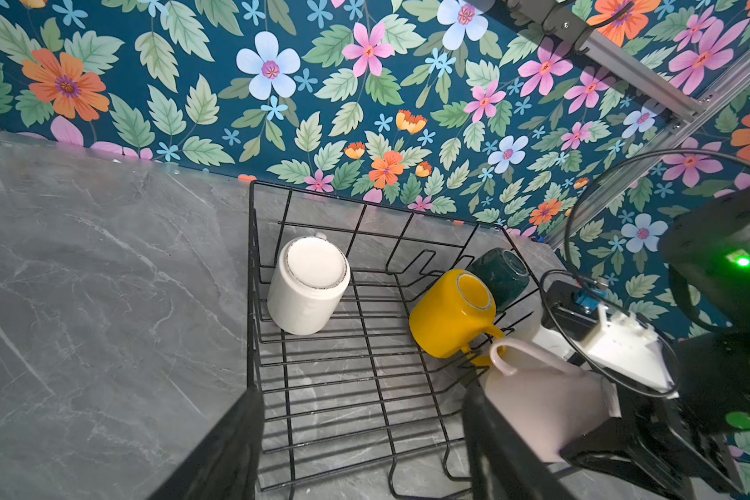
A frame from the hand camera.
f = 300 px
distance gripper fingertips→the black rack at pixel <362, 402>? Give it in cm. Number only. 30.3
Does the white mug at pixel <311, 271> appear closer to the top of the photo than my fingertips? yes
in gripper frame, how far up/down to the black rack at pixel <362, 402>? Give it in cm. 24.8 down
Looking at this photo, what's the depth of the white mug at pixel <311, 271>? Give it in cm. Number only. 33.3
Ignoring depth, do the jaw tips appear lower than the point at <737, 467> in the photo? no
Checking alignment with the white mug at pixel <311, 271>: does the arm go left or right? left
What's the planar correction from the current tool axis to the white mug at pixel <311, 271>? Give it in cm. 6.2 left; 10.1 down
